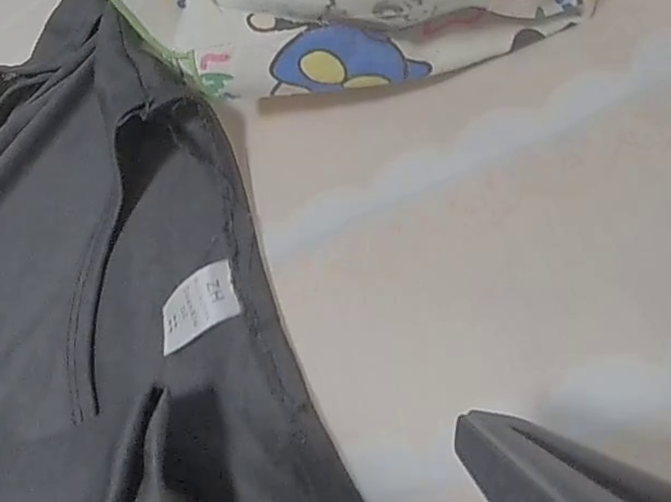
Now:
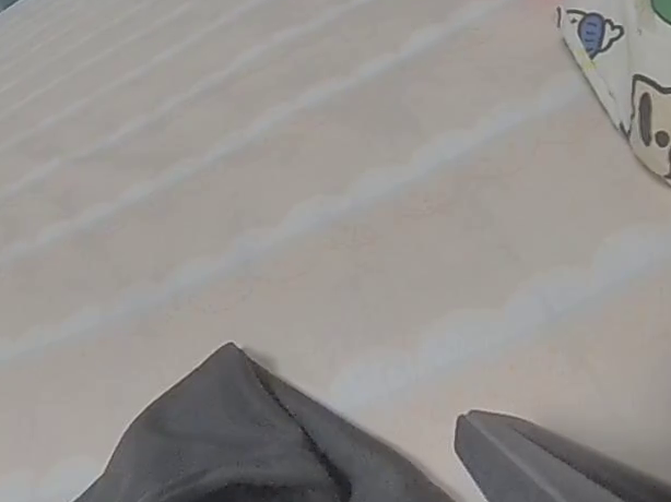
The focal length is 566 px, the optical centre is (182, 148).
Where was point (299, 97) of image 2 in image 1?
out of view
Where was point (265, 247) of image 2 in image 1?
out of view
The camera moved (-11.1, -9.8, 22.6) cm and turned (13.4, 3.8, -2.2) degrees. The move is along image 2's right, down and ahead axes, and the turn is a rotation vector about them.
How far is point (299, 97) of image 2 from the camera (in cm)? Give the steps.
Same point in image 1: out of view, so can't triangulate
Depth ≈ 29.1 cm
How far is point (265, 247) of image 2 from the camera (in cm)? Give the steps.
Same point in image 1: out of view, so can't triangulate
Depth ≈ 22.6 cm
